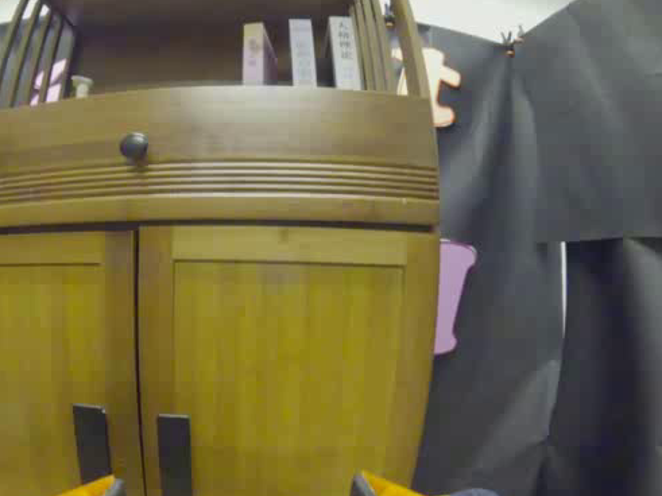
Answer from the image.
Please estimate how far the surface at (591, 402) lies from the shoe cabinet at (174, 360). 99.1 cm
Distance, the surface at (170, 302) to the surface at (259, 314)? 8.2 cm
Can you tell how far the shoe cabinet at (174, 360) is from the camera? 35.9 cm
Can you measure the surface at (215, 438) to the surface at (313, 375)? 11.9 cm
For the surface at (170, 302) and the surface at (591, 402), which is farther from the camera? the surface at (591, 402)
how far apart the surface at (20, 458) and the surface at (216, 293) 31.3 cm
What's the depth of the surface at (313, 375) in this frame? 37.6 cm
